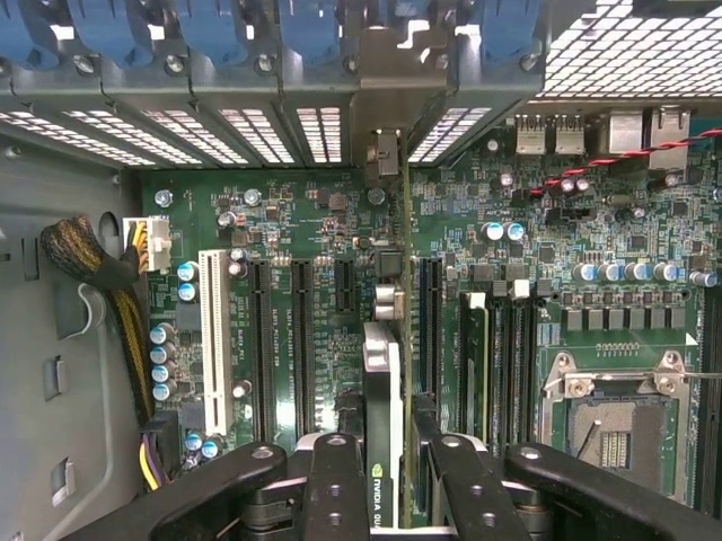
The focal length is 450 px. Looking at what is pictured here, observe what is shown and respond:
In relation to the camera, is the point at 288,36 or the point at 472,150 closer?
the point at 288,36

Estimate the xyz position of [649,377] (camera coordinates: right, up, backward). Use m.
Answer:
(0.142, -0.050, -0.216)

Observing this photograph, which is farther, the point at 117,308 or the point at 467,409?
the point at 467,409

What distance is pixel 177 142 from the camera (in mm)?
154

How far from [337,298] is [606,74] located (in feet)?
0.45

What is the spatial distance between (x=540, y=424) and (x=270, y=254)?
0.521 ft

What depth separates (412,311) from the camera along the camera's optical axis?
21.5 cm

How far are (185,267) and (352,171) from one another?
90 millimetres

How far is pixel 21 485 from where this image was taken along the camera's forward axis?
0.14 meters

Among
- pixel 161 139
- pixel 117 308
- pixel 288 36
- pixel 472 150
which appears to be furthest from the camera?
pixel 472 150

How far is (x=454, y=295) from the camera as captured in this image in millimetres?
216

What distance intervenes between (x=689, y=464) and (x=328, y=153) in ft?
0.79

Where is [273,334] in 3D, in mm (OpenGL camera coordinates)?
(-42, -28, -215)

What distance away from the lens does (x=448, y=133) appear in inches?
5.74

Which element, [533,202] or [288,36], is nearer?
[288,36]

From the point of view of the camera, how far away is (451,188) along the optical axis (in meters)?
0.21

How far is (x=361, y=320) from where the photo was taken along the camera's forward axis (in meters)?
0.22

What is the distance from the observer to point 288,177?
210 millimetres

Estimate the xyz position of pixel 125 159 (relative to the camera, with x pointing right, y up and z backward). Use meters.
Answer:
(-0.095, 0.047, -0.179)

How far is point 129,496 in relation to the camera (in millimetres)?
203

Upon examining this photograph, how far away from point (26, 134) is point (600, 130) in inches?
8.47

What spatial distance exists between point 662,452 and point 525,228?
137mm

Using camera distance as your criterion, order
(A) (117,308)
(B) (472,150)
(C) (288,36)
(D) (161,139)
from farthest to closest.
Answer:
(B) (472,150), (A) (117,308), (D) (161,139), (C) (288,36)
